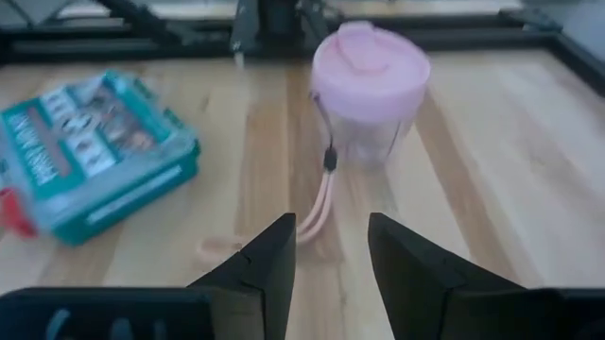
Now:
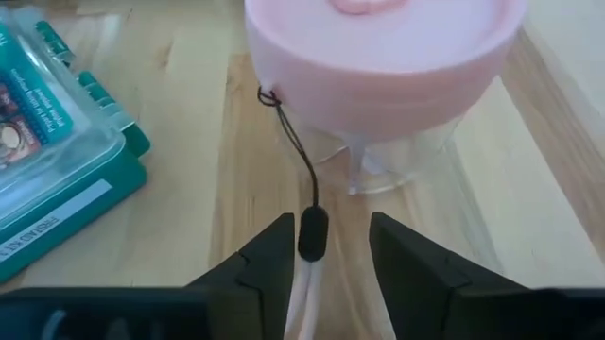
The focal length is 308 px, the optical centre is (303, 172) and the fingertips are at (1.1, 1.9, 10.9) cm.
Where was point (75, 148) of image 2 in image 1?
[168, 146]
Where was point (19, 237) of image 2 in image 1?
[125, 197]
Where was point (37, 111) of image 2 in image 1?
[153, 125]
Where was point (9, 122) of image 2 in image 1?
[137, 131]
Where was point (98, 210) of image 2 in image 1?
[172, 184]
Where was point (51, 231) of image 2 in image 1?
[144, 194]
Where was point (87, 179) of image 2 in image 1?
[172, 163]
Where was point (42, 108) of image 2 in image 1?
[153, 124]
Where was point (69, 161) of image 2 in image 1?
[166, 152]
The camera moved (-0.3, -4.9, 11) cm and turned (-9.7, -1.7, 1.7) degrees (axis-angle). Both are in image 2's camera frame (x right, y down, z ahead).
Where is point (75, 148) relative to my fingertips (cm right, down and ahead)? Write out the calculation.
Same point in image 1: (168, 146)
Lens distortion: small
With the camera's turn undone = (168, 146) rotated by (9.7, 1.7, -1.7) degrees = (174, 97)
Shift in x = 174 − 75 = 99 px
Pixels from centre = 174 − 303 = -129 px
Depth = (focal length × move right − pixels from centre × move ahead) / shift = (308 × (-0.3) − (-129) × 11) / 99 = (-92.4 − (-1419)) / 99 = 1326.6 / 99 = 13.4 cm
Right of the camera ≈ -10.1 cm
Down from the camera ≈ -1.0 cm
From the fingertips = (right, down, depth) − fingertips = (-10.1, -1.0, 13.4) − (1.1, 1.9, 10.9) = (-11.2, -2.9, 2.5) cm
Would closing now pinch that exact spot? no
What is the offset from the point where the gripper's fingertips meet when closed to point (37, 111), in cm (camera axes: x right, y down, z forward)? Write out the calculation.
Same point in image 1: (153, 125)
Lens distortion: small
With the camera's turn undone = (153, 125) rotated by (9.7, 1.7, -1.7) degrees = (156, 75)
Shift in x = 156 − 37 = 119 px
Pixels from centre = 156 − 303 = -147 px
Depth = (focal length × move right − pixels from centre × move ahead) / shift = (308 × (-0.3) − (-147) × 11) / 119 = (-92.4 − (-1617)) / 119 = 1524.6 / 119 = 12.8 cm
Right of the camera ≈ -11.2 cm
Down from the camera ≈ -2.6 cm
From the fingertips = (right, down, depth) − fingertips = (-11.2, -2.6, 12.8) − (1.1, 1.9, 10.9) = (-12.3, -4.5, 1.9) cm
Would closing now pinch that exact spot? no
